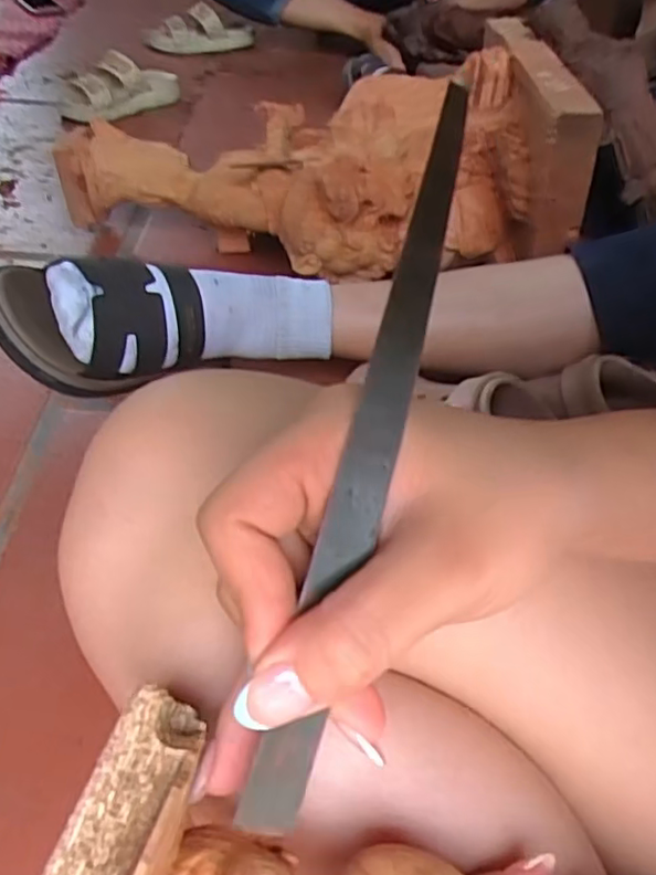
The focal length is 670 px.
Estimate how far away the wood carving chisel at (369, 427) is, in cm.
17.0
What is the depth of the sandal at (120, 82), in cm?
118.2
